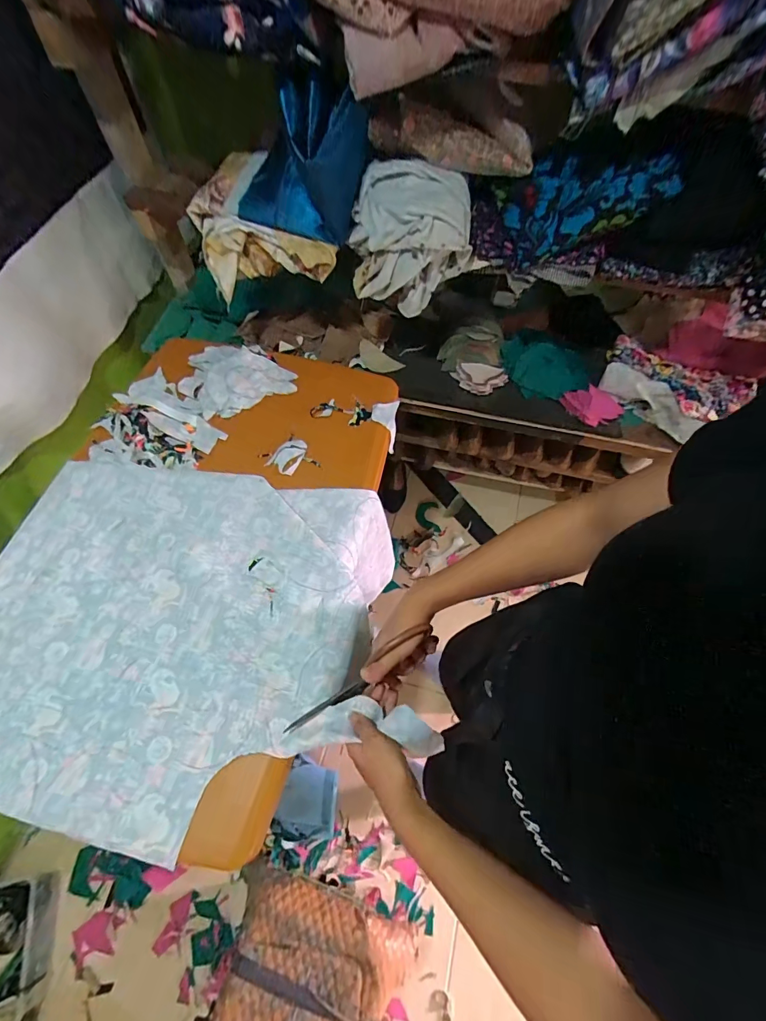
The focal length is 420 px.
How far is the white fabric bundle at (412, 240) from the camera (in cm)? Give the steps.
Endpoints: (409, 159), (409, 318)
Actual span ~ 26.4 cm
Span in pixels = 318 - 159 = 159 px
Depth = focal length * actual span / span in pixels = 420 * 26.4 / 159 = 69.7 cm
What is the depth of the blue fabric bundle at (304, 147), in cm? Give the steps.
Endpoints: (323, 72), (278, 230)
Actual span ~ 24.8 cm
Span in pixels = sqrt((323 - 278)**2 + (230 - 72)**2) = 164 px
Depth = focal length * actual span / span in pixels = 420 * 24.8 / 164 = 63.5 cm
